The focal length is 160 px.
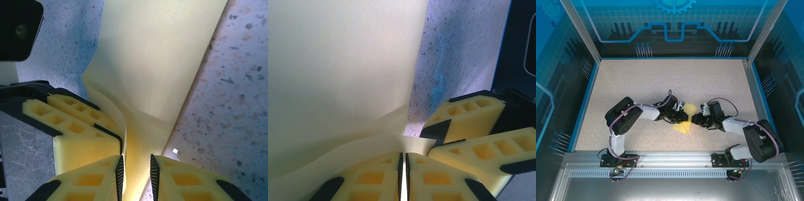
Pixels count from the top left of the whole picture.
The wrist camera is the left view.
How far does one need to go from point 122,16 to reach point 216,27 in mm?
69

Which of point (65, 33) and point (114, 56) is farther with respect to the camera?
point (65, 33)

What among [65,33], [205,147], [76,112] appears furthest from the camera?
[65,33]

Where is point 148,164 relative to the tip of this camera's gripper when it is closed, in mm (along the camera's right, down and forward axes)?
(8, 9, 23)

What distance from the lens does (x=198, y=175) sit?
66 mm

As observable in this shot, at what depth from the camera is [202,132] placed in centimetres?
8.5

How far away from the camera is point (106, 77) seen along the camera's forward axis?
0.140 m

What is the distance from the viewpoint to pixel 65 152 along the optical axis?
3.17 inches

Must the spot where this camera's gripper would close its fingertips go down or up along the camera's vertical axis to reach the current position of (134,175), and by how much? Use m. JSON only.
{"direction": "down", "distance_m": 0.022}

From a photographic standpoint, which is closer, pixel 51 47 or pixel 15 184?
pixel 15 184

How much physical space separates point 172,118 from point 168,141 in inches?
0.60

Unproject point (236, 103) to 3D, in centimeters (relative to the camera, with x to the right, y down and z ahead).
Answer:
(4.5, 0.1, 7.2)

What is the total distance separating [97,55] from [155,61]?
0.067 metres

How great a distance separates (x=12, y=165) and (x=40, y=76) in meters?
0.237

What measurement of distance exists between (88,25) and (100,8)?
0.023 metres

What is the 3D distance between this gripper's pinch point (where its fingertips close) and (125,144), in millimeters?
21

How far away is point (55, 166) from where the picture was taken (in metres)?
0.082

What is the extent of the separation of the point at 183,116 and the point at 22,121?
83 millimetres

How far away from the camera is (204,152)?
3.35 inches

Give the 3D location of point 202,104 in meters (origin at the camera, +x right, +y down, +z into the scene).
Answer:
(0.035, 0.001, 0.083)

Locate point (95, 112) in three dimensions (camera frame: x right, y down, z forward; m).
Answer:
(-0.030, 0.007, 0.125)

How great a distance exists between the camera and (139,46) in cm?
10.9

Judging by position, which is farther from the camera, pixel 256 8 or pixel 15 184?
pixel 15 184

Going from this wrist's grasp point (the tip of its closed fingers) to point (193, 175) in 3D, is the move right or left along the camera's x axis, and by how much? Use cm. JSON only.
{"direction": "right", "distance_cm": 2.3}

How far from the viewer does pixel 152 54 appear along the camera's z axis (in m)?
0.102

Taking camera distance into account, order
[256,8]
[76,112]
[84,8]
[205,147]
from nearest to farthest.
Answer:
[256,8]
[205,147]
[76,112]
[84,8]

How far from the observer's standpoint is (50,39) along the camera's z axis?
0.754 ft
